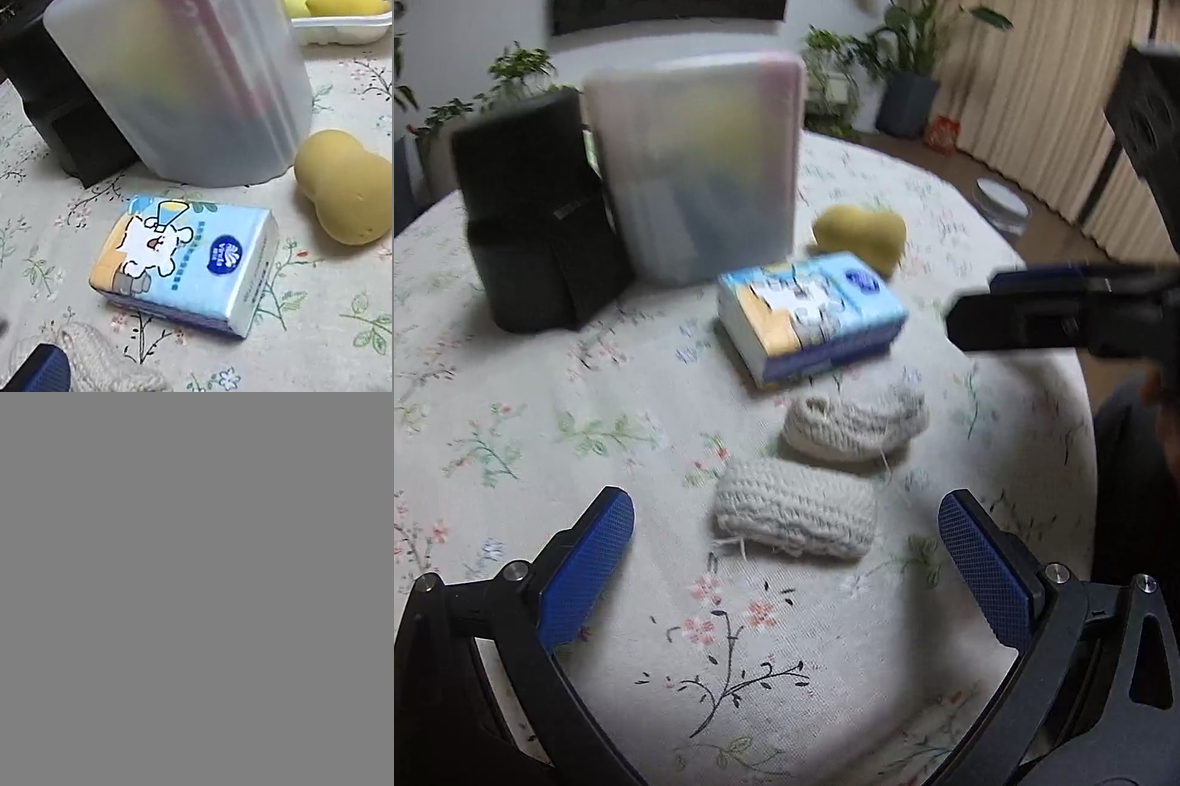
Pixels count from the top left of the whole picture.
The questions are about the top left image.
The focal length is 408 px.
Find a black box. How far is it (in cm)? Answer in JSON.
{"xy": [53, 83], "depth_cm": 21.4}
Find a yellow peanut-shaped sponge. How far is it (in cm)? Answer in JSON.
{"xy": [352, 189], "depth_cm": 15.3}
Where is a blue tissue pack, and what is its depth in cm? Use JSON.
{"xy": [186, 265], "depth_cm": 16.5}
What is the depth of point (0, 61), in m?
0.207
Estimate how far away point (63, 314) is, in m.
0.205
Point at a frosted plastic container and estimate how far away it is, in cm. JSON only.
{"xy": [193, 63], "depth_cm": 16.2}
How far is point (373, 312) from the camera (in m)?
0.156
